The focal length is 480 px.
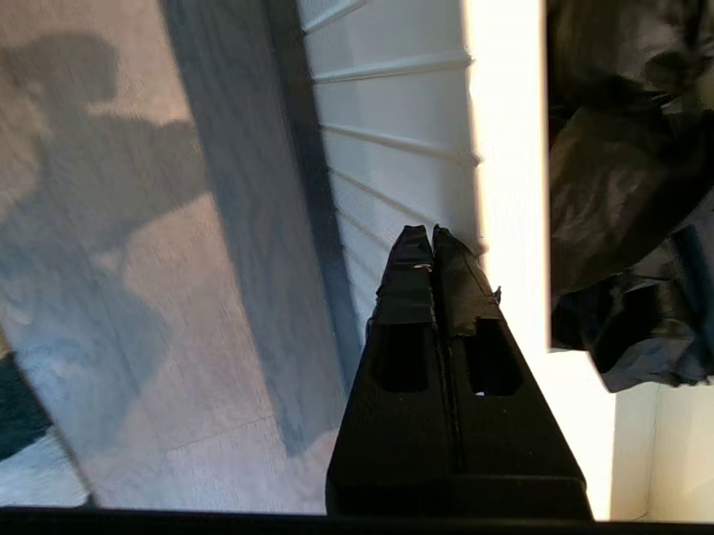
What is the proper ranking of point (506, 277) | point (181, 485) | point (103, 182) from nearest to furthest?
point (506, 277) < point (103, 182) < point (181, 485)

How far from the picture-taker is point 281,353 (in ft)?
1.860

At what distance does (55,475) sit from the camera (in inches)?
20.49

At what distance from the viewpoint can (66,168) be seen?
0.441 m

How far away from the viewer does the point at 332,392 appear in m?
0.607

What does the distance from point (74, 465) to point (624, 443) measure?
54.3 cm

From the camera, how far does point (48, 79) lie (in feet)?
1.363

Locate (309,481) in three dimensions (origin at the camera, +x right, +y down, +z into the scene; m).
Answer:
(-0.063, 0.285, 0.639)

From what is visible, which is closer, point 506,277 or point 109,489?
point 506,277

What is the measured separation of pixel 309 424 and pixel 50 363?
0.959ft

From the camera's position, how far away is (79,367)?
49.8 cm

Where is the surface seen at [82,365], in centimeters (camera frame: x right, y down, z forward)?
(-27.9, 9.9, 49.8)

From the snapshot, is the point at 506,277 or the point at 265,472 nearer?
the point at 506,277

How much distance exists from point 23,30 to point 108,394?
347 millimetres

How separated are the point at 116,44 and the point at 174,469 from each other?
45.4 centimetres

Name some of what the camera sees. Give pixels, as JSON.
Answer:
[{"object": "umbrella", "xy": [649, 222]}]

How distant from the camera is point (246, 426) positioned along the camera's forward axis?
58.1cm

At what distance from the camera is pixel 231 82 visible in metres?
0.459
